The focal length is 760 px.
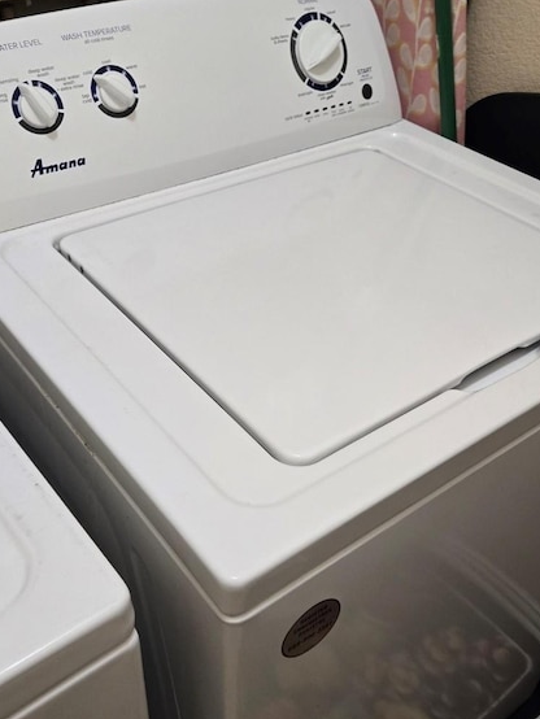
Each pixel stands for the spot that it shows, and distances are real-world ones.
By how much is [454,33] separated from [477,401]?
2.22 feet

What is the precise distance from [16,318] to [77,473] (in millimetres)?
162

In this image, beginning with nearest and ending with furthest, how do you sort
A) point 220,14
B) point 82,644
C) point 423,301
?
point 82,644, point 423,301, point 220,14

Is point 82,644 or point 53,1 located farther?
point 53,1

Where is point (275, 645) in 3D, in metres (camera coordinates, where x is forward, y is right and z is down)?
(0.61, 0.00, 0.23)

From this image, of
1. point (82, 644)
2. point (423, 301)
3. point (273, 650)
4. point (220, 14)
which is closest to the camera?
point (82, 644)

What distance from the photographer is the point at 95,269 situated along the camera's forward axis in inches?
32.3

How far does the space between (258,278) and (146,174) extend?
26 cm

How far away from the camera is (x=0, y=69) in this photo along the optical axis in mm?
872

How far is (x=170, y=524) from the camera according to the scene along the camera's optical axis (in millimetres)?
573

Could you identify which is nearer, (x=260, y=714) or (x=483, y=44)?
(x=260, y=714)

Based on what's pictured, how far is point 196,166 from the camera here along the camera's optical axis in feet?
3.31

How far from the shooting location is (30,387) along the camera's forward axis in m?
0.75

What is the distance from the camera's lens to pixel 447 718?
1.09 metres

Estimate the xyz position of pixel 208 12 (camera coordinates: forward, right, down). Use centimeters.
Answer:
(99, -8, -45)

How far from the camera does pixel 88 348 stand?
2.35ft

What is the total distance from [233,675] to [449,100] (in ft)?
2.95

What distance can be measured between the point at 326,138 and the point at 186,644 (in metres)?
0.74

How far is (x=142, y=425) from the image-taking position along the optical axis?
0.64m

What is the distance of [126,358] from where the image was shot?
27.7 inches

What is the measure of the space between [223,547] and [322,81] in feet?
2.51

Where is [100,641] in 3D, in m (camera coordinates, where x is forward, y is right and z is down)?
(0.51, -0.11, 0.19)
